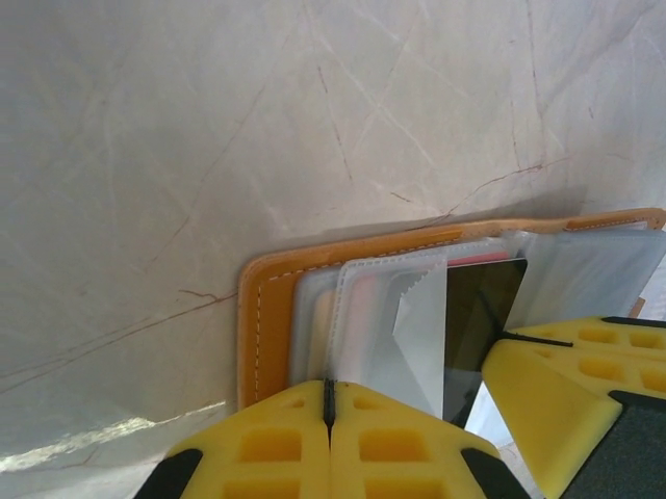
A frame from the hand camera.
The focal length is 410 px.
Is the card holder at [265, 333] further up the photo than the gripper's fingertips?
Yes
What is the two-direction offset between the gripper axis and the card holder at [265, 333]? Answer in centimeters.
Left 1.3 cm / up 2.1 cm
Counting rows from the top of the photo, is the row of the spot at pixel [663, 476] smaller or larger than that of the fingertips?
Larger
